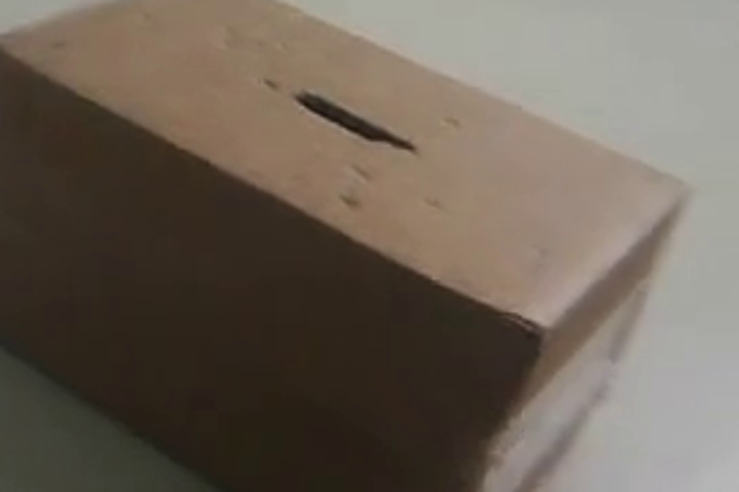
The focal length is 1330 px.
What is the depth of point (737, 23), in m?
0.959
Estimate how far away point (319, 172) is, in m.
0.396
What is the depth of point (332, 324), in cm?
38.0
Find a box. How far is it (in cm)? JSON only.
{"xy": [340, 275], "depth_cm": 37.3}
